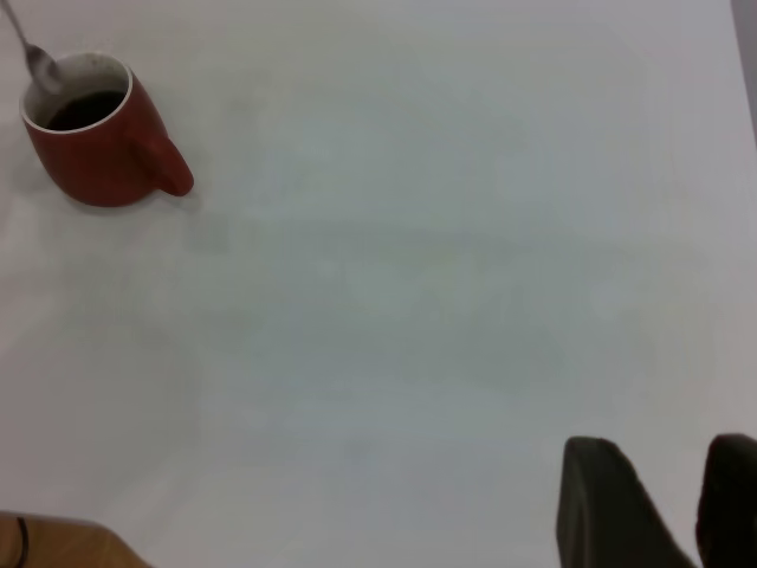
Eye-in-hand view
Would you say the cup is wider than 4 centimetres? Yep
